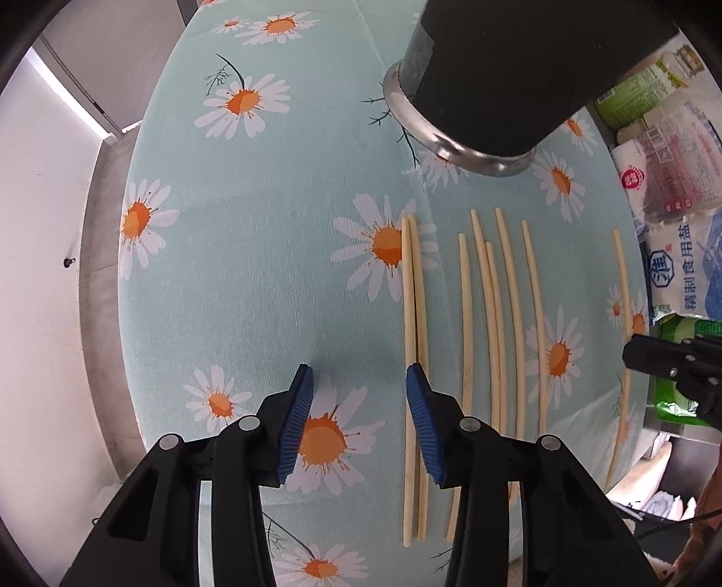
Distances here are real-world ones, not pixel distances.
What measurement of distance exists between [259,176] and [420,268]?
0.098 m

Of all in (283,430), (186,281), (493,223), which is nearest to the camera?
(283,430)

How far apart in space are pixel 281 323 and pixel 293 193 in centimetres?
6.6

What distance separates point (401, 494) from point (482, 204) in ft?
0.572

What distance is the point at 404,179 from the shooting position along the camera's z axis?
0.142m

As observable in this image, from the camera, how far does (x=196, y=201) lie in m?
0.125

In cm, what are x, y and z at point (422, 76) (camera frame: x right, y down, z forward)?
(3.2, -12.2, 11.2)

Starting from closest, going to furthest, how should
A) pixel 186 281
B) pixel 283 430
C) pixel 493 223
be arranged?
pixel 283 430, pixel 186 281, pixel 493 223

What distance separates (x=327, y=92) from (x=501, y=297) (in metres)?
0.165

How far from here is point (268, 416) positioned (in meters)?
0.083

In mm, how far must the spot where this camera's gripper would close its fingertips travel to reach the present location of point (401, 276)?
52

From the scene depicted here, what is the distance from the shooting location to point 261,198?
5.13 inches

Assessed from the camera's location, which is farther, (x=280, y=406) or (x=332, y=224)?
(x=332, y=224)

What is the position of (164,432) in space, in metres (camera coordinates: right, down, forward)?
(-0.111, 0.073, 0.114)

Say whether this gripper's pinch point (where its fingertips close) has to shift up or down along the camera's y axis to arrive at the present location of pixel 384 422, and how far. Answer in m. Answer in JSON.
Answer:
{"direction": "down", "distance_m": 0.026}

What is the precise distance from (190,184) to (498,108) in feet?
0.554

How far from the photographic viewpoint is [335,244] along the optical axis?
134mm

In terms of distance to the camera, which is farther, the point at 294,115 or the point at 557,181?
the point at 557,181

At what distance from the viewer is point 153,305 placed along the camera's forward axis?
0.118 m

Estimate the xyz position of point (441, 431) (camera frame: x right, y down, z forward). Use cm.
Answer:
(2.4, 4.0, 7.7)

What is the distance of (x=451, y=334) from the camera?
0.457 ft

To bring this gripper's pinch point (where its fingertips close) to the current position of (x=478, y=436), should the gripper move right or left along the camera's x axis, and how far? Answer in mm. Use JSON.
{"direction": "right", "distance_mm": 34}

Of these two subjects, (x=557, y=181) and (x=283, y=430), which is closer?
(x=283, y=430)

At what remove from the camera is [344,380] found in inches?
5.13

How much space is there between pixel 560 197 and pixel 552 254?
0.051 metres

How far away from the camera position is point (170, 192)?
0.403ft

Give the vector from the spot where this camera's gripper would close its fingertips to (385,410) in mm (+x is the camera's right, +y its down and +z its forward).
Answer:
(11, 19, 2)
